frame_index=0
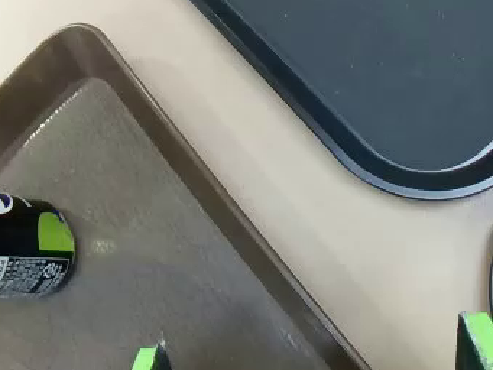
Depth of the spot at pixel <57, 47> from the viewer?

26.9 centimetres

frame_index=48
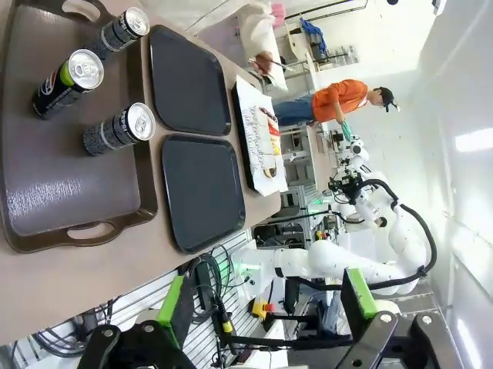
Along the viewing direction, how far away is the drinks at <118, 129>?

33.0 centimetres

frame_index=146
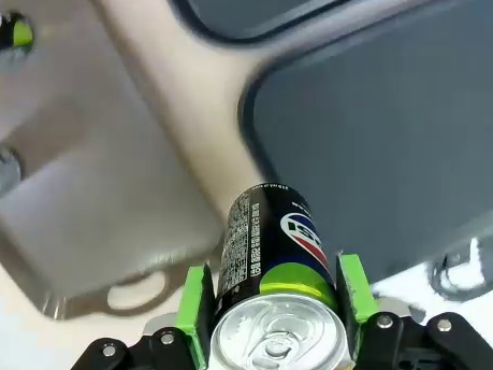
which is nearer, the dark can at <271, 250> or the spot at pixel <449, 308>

The dark can at <271, 250>

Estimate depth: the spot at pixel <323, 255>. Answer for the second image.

93.9 centimetres

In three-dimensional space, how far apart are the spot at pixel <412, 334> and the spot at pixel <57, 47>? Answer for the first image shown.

23.5 centimetres

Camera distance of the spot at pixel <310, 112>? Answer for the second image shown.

255.8 centimetres

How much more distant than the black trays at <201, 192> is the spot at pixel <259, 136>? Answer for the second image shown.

27.2 centimetres

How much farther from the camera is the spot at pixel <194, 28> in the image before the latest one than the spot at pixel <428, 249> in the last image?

33.7 centimetres

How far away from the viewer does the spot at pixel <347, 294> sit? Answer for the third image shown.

13.4 centimetres

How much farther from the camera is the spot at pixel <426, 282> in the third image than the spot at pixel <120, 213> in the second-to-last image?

17.3 centimetres

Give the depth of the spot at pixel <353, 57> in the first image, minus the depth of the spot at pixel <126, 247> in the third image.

-15.8 centimetres

